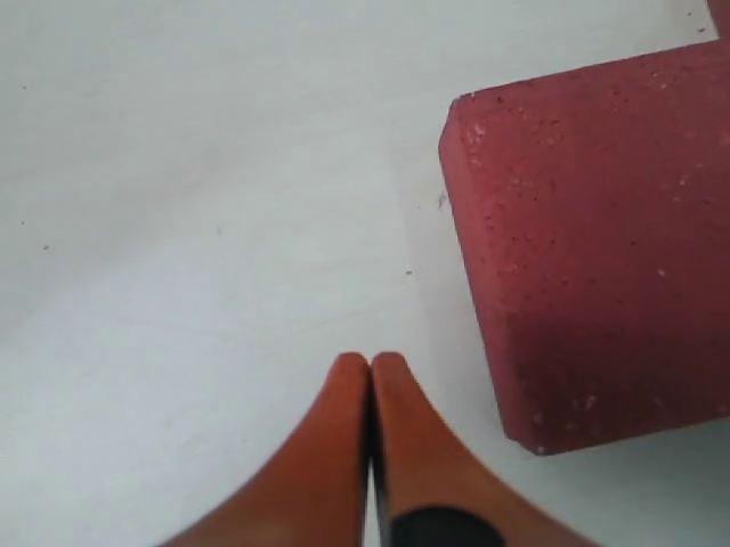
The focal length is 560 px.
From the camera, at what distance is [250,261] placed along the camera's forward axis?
231 mm

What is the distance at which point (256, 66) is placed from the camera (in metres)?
0.249

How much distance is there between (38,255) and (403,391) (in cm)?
19.6

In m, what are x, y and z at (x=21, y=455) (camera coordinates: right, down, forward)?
(-0.131, 0.080, 0.217)

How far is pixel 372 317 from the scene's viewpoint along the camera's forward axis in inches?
8.89

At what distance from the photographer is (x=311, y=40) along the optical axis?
0.251m

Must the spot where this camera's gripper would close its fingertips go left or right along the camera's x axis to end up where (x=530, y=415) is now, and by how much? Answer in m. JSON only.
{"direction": "right", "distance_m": 0.050}

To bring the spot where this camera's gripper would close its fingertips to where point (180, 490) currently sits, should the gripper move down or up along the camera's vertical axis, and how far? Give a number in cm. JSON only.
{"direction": "down", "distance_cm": 6.0}

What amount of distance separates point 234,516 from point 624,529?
198mm

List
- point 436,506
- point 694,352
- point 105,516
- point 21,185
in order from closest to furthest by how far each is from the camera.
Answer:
1. point 436,506
2. point 694,352
3. point 105,516
4. point 21,185

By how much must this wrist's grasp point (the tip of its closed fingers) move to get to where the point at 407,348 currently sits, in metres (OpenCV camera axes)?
(0.016, 0.008, 0.104)

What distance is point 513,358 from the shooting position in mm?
176

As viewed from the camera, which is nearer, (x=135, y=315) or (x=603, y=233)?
(x=603, y=233)

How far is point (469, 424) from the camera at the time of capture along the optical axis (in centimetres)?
21.7

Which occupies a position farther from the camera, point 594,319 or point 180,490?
point 180,490

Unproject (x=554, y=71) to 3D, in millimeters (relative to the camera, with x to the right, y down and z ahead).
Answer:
(83, -77, 246)

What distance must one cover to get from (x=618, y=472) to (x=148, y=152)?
0.747 ft

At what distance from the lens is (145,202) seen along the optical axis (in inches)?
9.33

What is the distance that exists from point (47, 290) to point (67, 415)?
51 millimetres

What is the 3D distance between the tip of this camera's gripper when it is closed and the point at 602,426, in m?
0.088

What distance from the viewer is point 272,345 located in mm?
224

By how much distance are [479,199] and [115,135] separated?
15.9cm

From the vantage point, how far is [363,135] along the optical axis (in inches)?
9.52

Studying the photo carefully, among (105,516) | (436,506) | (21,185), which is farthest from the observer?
(21,185)

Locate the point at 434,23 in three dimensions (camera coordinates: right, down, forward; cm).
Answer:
(3.2, -10.0, 25.2)

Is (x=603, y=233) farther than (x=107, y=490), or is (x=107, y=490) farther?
(x=107, y=490)

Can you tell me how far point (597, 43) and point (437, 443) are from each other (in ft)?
0.736
